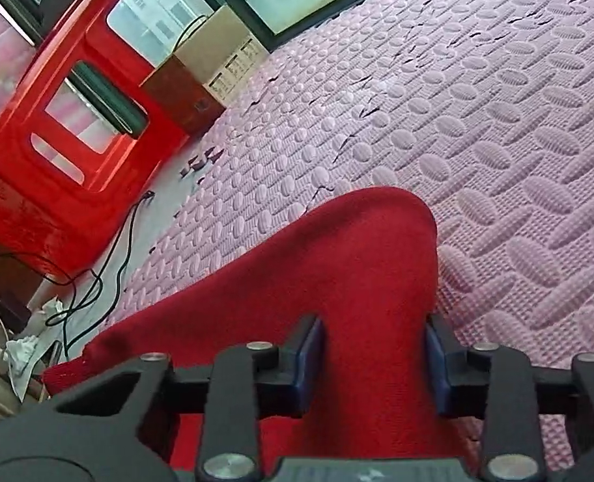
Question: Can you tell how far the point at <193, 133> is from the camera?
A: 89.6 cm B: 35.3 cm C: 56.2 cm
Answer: A: 89.6 cm

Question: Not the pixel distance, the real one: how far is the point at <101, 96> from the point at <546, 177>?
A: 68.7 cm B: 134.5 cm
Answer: B: 134.5 cm

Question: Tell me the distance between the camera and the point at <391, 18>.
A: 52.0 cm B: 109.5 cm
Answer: A: 52.0 cm

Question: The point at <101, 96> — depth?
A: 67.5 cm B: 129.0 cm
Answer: B: 129.0 cm

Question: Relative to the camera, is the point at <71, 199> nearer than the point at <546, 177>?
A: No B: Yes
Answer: A: No

